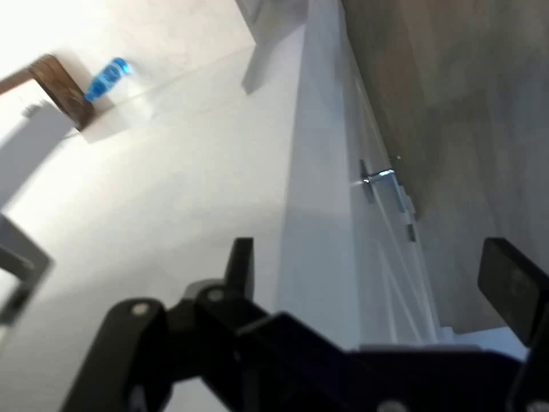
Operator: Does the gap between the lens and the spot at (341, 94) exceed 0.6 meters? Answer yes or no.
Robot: yes
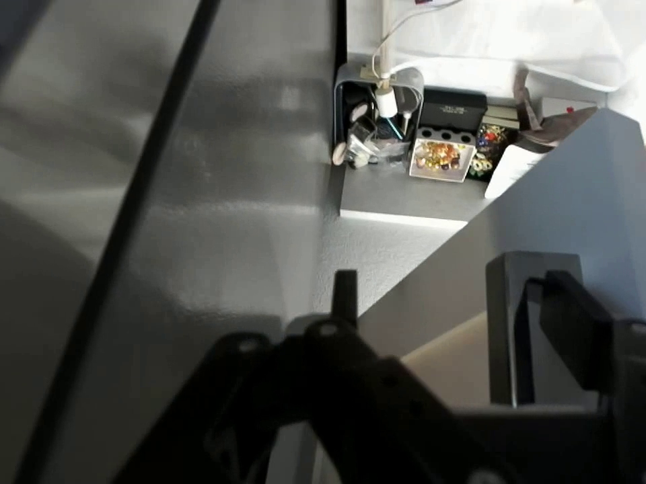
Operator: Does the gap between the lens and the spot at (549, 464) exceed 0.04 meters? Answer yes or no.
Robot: yes
